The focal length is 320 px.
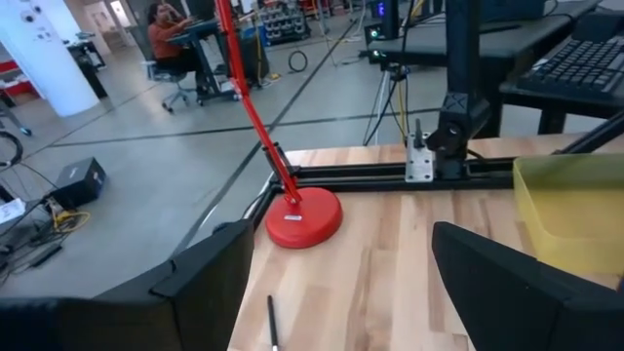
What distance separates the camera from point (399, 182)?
0.610 meters

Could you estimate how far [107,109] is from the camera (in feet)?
16.339

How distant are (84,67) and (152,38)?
263.6cm

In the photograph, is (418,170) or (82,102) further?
(82,102)

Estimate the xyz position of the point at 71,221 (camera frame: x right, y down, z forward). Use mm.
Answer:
(-1928, 344, 2478)

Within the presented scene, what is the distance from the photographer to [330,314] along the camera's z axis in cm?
43.5

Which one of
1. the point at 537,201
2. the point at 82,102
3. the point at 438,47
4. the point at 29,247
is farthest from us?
the point at 82,102

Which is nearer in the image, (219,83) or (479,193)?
(479,193)

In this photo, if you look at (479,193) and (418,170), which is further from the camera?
(418,170)

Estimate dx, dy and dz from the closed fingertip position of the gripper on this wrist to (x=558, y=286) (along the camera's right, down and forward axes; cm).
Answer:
(3.9, 0.3, -4.7)

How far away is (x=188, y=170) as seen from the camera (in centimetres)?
276.9

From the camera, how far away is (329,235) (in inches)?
21.82

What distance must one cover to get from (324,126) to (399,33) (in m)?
1.872

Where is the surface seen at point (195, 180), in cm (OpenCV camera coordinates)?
(-97.6, 2.0, 258.1)

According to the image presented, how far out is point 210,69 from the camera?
388.8 cm

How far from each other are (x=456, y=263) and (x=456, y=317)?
0.363 m

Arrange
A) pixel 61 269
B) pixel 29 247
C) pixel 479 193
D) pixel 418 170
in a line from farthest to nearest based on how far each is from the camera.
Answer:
pixel 29 247 > pixel 61 269 > pixel 418 170 > pixel 479 193

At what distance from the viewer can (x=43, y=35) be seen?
4516 mm

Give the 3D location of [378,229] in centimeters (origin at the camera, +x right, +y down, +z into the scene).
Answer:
(11.0, 8.8, 54.5)

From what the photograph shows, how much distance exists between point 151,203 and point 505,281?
271.3cm

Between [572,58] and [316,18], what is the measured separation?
617.4cm

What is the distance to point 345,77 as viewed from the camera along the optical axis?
12.603 feet

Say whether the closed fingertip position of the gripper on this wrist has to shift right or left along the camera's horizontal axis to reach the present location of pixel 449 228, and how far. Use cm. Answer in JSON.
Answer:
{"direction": "right", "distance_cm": 3.2}

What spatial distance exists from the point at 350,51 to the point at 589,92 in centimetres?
447.4

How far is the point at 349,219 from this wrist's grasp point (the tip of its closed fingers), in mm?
479

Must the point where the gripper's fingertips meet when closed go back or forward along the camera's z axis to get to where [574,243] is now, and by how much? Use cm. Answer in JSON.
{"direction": "forward", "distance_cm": 26.3}

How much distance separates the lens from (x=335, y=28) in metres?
5.842
